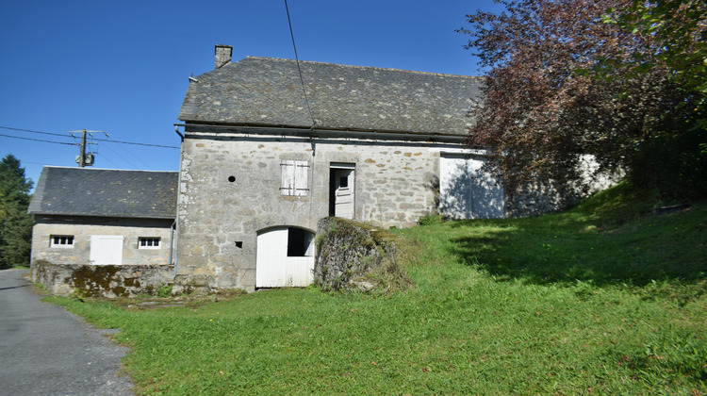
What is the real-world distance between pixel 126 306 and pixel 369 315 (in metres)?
7.24

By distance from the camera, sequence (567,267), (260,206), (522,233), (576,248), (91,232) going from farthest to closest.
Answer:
(91,232) > (260,206) > (522,233) > (576,248) > (567,267)

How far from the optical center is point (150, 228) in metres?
17.2

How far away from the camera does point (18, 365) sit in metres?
5.04

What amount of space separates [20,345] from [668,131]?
496 inches

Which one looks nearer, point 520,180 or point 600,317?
point 600,317

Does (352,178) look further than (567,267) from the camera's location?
Yes

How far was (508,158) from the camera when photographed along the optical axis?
1080 centimetres

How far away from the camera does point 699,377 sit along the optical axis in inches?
125

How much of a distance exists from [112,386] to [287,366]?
1.79 meters

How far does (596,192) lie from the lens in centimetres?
1400

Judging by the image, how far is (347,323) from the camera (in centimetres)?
579

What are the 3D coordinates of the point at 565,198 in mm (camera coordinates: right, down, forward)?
(7235, 16, 14375)

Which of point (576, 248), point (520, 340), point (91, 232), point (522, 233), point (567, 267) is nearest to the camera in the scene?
point (520, 340)

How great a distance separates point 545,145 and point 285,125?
7221 millimetres

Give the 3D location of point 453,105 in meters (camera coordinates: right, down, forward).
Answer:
(3.67, -3.40, 15.38)

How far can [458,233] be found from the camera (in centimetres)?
1062

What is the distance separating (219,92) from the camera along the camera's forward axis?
13578mm

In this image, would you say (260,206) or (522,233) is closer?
(522,233)

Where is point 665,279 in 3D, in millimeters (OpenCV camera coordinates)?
(3902, 1018, 5250)

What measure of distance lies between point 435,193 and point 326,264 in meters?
4.85

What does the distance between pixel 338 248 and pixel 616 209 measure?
23.0 ft

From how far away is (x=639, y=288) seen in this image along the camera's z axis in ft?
17.2
